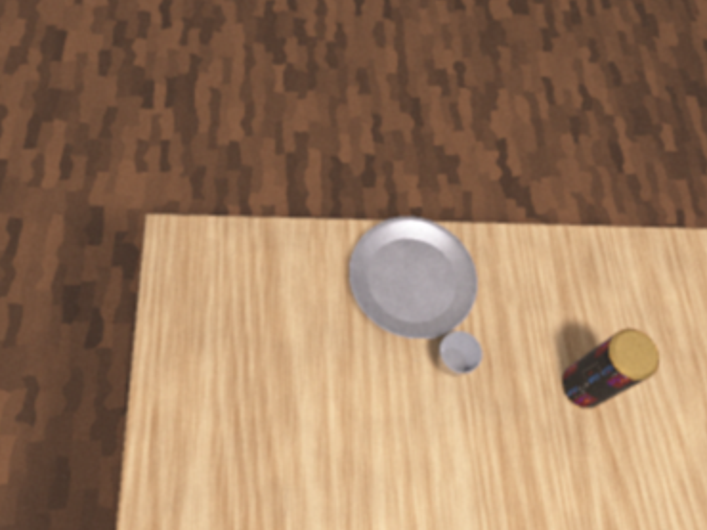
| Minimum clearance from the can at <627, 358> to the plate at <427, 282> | 0.127m |
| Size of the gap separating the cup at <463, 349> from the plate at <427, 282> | 0.010m |
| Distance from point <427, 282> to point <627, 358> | 0.247m |
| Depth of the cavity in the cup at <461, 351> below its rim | 0.036m |
